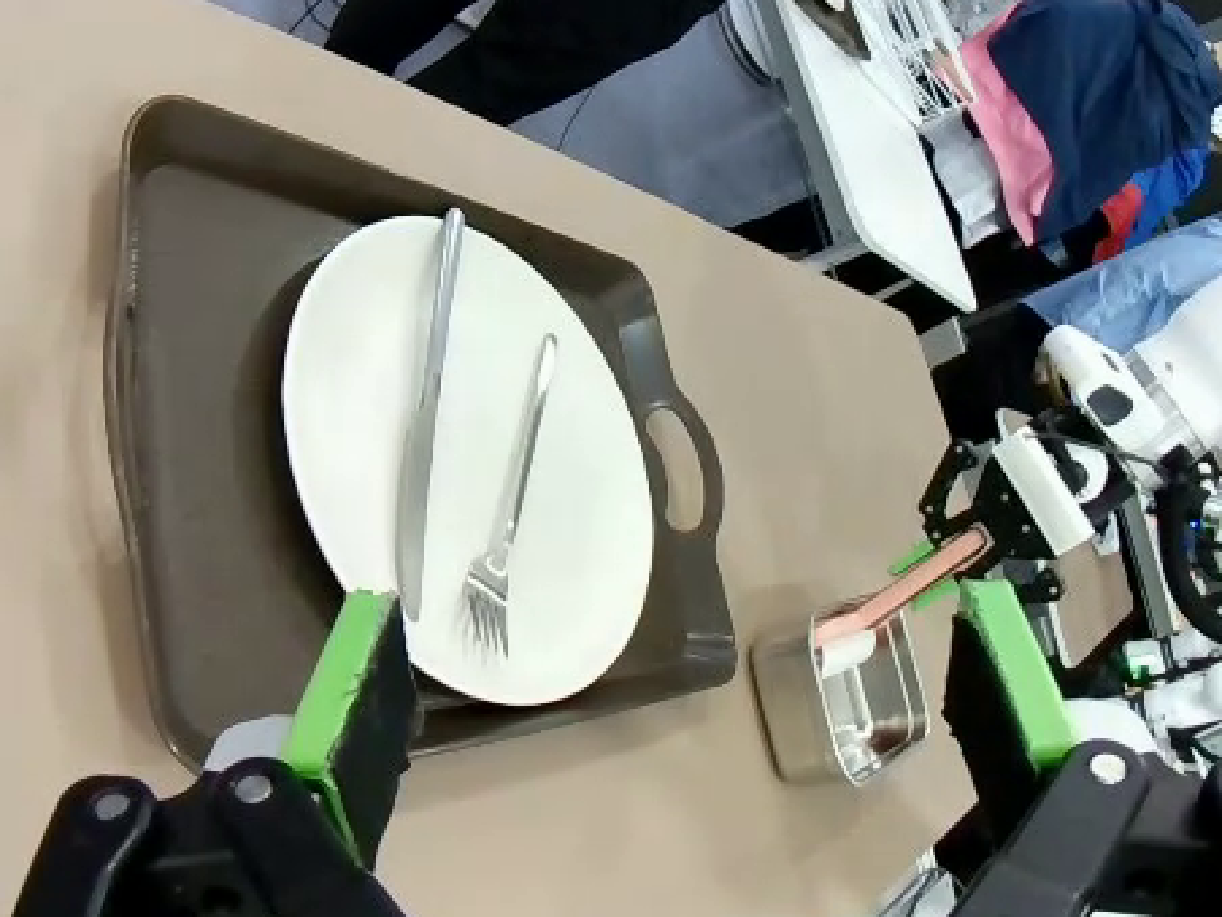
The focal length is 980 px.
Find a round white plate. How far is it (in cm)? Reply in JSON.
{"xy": [377, 409], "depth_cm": 44.4}
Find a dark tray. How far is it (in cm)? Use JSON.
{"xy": [187, 461], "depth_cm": 36.2}
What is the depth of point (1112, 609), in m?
2.363
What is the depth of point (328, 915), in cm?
7.7
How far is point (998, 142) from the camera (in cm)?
193.6
